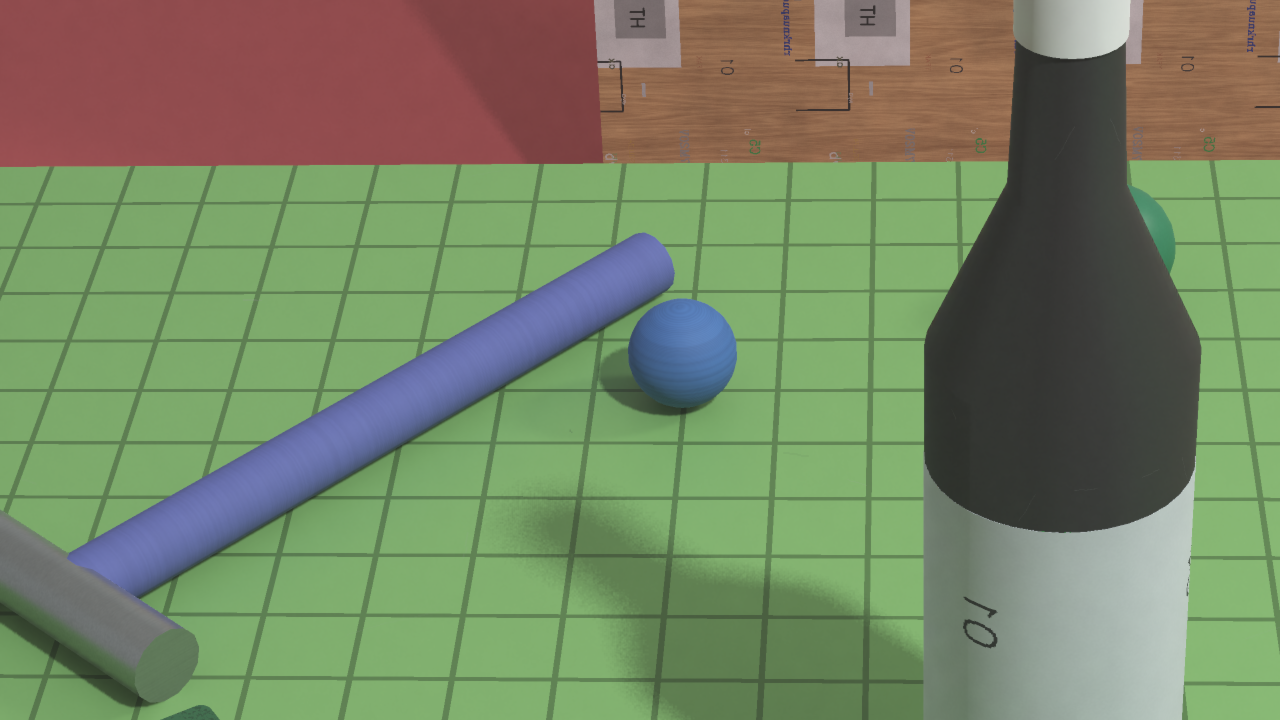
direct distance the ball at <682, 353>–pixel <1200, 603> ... 0.7 feet
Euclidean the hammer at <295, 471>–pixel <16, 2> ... 6.5 feet
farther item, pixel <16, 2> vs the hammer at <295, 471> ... pixel <16, 2>
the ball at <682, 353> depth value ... 4.1 feet
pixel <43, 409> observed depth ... 4.2 feet
